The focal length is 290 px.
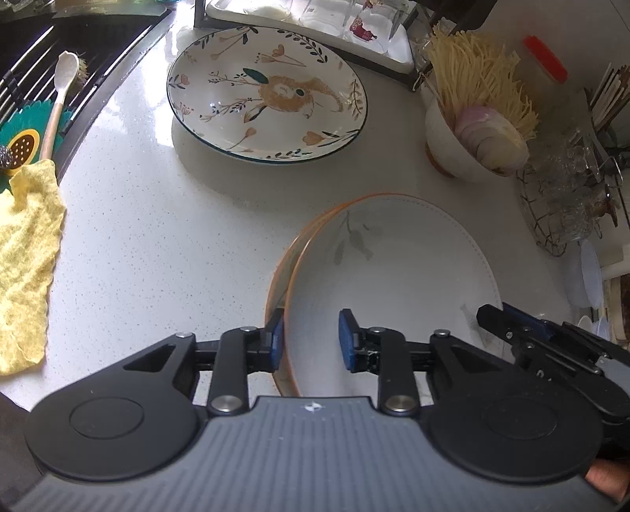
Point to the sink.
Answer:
[47, 59]

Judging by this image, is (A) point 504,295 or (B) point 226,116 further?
(A) point 504,295

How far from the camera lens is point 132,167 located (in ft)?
0.641

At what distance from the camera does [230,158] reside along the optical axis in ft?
0.734

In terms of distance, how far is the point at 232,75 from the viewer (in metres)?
0.241

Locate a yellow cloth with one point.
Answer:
(28,256)

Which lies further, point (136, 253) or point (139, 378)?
point (136, 253)

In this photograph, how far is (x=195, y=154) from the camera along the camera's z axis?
216 millimetres

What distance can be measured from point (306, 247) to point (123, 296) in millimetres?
130

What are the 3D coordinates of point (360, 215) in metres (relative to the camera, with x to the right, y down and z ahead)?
(0.031, -0.022, 0.196)

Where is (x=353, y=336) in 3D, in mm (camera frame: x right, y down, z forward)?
(14, 33, 106)

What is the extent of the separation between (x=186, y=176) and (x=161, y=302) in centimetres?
9.7

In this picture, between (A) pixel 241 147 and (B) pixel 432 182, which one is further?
(B) pixel 432 182

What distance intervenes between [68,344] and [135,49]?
299 millimetres

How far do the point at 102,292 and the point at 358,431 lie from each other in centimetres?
19.3

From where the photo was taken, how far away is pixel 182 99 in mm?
206

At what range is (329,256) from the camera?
0.602 ft

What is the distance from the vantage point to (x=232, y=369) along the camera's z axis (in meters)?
0.074

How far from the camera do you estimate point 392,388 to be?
6.5 cm
